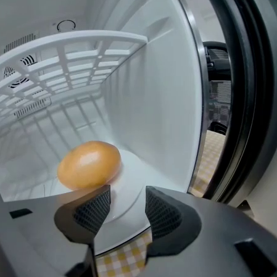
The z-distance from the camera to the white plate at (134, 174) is 14.4 cm.
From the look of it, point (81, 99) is 18.2 cm from the camera.
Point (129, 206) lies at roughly 10.3 cm from the camera.
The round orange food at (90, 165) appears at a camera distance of 9.9 cm.
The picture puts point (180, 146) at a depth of 9.1 cm.
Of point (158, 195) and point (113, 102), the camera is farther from point (113, 102).
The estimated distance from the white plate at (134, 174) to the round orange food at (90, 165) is 7.3 cm.
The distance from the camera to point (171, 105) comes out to 8.2 cm.
